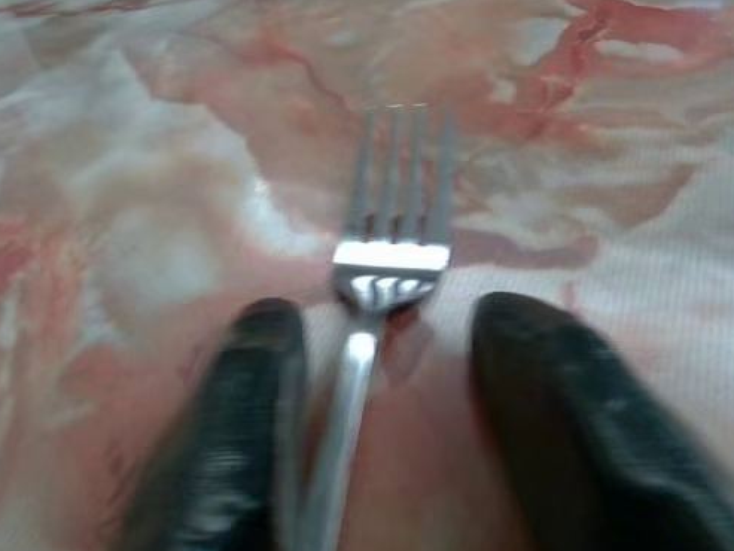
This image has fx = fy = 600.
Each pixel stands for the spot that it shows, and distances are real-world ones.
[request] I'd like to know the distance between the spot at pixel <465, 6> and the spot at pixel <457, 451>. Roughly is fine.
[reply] About 18 cm, straight-line.
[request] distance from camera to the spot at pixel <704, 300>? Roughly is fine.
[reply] The depth is 12 cm.
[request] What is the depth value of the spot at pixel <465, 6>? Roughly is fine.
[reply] About 23 cm from the camera.
